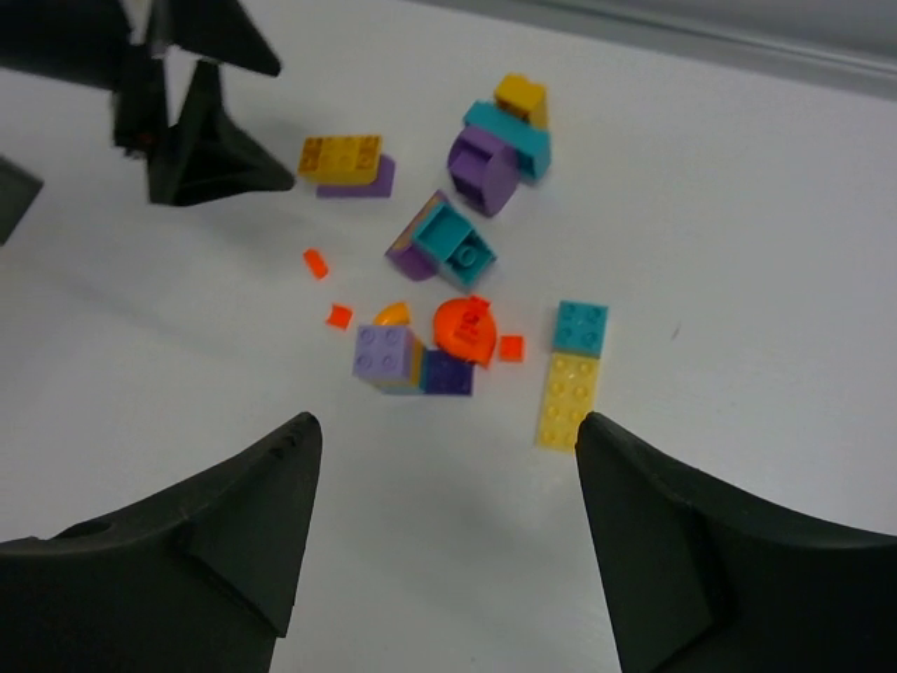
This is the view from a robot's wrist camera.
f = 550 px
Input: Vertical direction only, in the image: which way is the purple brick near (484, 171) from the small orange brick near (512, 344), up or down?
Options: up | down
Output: up
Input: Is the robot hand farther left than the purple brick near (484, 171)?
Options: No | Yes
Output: Yes
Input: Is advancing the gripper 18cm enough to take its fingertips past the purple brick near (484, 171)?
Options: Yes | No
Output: No
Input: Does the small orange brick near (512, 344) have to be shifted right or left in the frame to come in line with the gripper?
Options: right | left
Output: left
